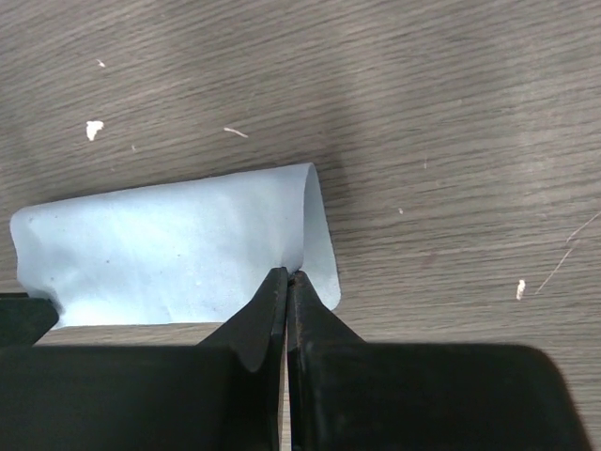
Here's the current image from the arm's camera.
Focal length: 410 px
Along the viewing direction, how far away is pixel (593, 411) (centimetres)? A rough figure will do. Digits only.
16
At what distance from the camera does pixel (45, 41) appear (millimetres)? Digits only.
163
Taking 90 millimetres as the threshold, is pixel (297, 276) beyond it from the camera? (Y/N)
Y
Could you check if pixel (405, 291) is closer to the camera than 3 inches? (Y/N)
N
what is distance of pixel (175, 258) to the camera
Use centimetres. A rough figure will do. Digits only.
17
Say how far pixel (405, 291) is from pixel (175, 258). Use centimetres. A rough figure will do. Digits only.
10
